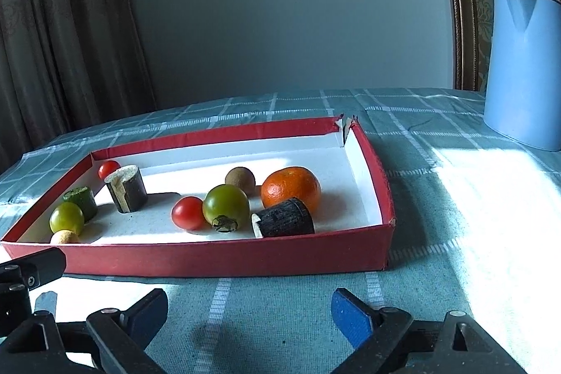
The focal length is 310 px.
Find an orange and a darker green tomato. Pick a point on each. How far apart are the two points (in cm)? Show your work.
Orange: pixel (286, 183), depth ≈ 22.1 cm
Darker green tomato: pixel (226, 211), depth ≈ 21.5 cm
Difference across the image ≈ 4.7 cm
Depth difference = 22.1 - 21.5 = 0.6 cm
Straight-line distance = sqrt(difference across the image^2 + depth difference^2) = sqrt(4.7^2 + 0.6^2) = 4.7 cm
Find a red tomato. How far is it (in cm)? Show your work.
Position in the image: (187, 216)
Edges: (184, 197), (190, 230)
Size in pixels = sqrt((190 - 184)^2 + (230 - 197)^2) = 34 px
True size ≈ 2.5 cm
Distance = focal length * true size / size in pixels = 310 * 2.5 / 34 = 22.8 cm
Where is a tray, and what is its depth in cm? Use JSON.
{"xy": [355, 218], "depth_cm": 21.9}
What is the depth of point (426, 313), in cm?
14.1
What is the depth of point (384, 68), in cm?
88.6
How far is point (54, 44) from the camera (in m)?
0.78
